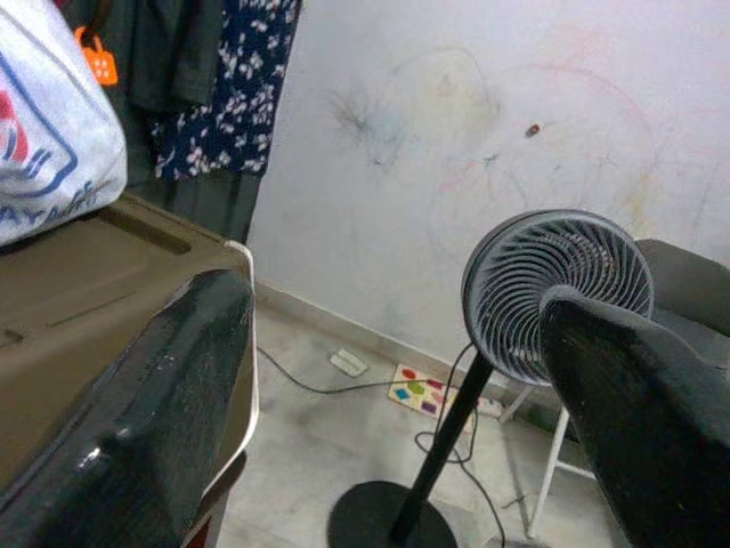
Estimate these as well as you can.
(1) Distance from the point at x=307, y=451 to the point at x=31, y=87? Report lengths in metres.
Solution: approximately 1.048 metres
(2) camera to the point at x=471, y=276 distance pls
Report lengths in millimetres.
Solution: approximately 671 millimetres
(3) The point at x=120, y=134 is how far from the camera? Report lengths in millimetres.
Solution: approximately 413 millimetres
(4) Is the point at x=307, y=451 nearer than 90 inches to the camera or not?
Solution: yes
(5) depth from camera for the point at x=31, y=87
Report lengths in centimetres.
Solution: approximately 31.7 centimetres
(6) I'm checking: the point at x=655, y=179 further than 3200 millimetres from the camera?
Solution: no
